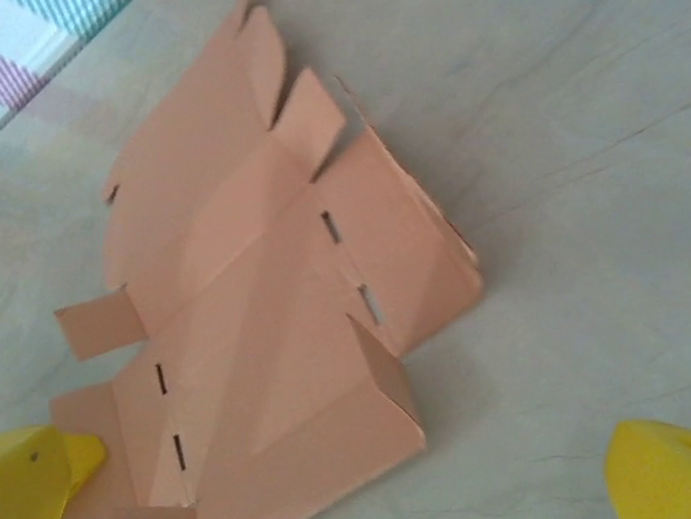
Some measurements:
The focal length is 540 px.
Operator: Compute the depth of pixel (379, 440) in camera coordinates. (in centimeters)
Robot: 21.2 cm
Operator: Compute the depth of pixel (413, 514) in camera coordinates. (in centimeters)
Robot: 20.7 cm
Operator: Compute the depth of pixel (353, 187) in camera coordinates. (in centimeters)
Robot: 25.5 cm
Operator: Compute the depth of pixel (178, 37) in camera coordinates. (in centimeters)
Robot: 41.6 cm
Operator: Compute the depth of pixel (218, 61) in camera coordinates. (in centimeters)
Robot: 35.9 cm
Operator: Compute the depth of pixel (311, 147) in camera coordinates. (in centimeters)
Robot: 26.9 cm
